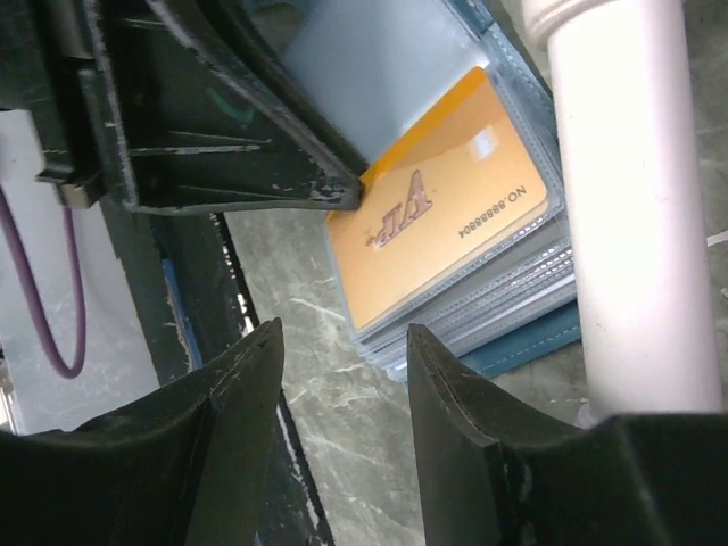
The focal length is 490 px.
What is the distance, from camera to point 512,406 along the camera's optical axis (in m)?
0.083

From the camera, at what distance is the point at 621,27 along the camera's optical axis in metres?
0.091

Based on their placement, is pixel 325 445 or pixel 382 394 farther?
pixel 325 445

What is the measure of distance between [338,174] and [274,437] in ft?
0.540

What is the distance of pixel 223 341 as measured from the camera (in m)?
0.293

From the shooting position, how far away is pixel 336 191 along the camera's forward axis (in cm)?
18.2

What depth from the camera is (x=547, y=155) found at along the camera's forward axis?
13.9cm

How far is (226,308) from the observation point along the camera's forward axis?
0.286 metres

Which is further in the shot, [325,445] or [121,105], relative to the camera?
[325,445]

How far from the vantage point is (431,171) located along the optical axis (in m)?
0.166

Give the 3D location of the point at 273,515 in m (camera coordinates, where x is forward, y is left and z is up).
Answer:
(0.284, 0.052, -0.140)

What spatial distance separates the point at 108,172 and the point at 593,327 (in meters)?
0.154

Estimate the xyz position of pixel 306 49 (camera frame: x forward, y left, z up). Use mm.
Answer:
(216, 25, 99)

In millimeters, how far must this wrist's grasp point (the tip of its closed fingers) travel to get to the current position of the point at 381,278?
36

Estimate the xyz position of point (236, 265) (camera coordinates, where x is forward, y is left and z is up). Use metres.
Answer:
(0.277, 0.072, 0.004)

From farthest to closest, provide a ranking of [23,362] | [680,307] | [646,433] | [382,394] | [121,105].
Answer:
1. [23,362]
2. [382,394]
3. [121,105]
4. [680,307]
5. [646,433]

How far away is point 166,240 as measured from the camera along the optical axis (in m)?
0.315

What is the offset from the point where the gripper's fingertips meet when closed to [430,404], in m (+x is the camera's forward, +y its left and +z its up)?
(-0.058, -0.019, -0.006)

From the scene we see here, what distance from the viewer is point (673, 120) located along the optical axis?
0.303 ft

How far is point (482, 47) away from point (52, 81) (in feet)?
0.442

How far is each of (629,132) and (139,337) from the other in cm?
34.4

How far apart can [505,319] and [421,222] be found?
0.138 ft

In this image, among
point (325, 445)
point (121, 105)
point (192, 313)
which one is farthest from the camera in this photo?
point (192, 313)

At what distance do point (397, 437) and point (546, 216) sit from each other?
4.87 inches

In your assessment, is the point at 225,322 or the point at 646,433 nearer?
the point at 646,433

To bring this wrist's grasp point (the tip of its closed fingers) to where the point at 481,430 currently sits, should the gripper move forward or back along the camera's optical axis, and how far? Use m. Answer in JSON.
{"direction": "back", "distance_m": 0.080}

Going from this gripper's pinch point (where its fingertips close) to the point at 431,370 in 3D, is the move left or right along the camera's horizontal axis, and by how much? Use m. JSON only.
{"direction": "right", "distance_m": 0.020}
